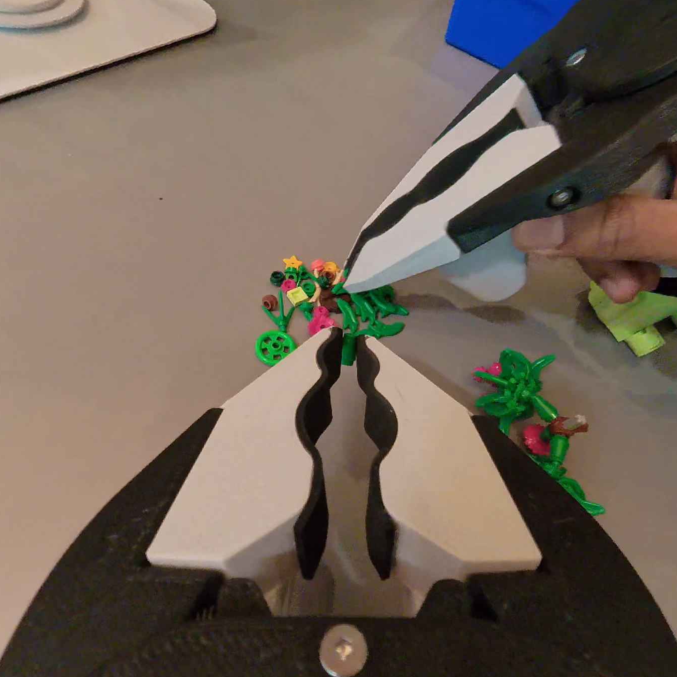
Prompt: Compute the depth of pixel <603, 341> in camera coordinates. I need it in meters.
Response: 0.239

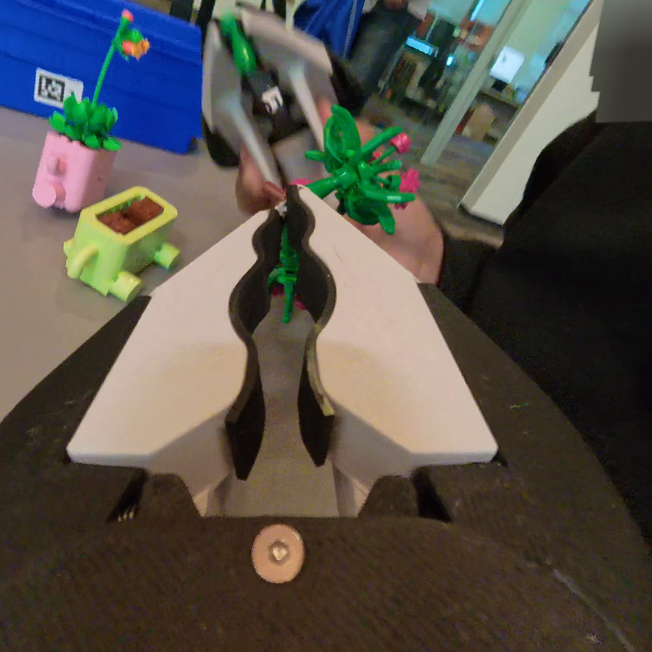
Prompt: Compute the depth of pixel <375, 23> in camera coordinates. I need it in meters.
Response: 1.611

